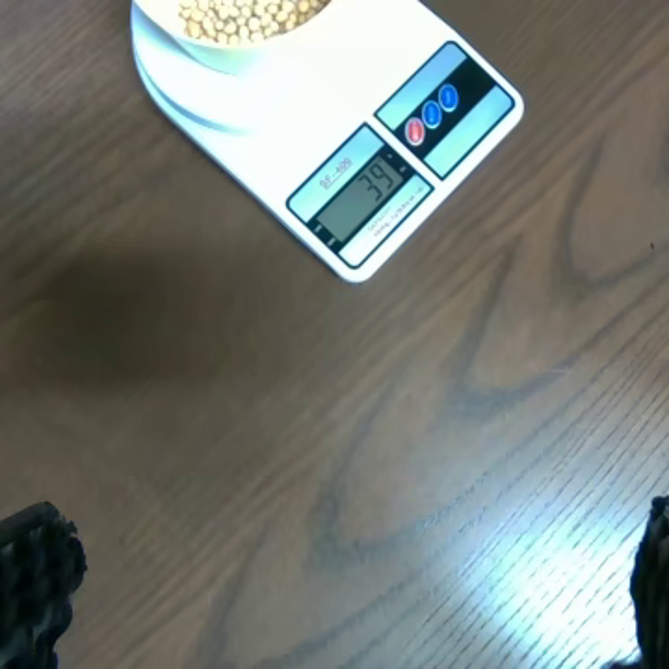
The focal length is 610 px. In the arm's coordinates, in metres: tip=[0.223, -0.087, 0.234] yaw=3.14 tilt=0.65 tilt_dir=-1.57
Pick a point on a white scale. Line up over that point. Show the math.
White scale: at (354, 127)
Going straight down, the gripper lands at: (361, 480)
Gap right in the image ~ -0.005 m
Gap up in the image ~ 0.196 m
Image right, in the arm's axes = (cos(yaw), sin(yaw)) = (cos(3.14), sin(3.14)) = (-1.000, 0.002)
Image up, in the arm's axes = (-sin(yaw), cos(yaw)) = (-0.002, -1.000)
Move = gap right * image right + gap up * image up = -0.005 * (-1.000, 0.002) + 0.196 * (-0.002, -1.000) = (0.005, -0.196) m
New position = tip + move = (0.223, -0.087) + (0.005, -0.196) = (0.228, -0.283) m
Distance to move = sqrt(0.005**2 + (-0.196)**2) = 0.196 m
Lined up before moving (within 0.02 m)? 0.196 >= 0.02, so no
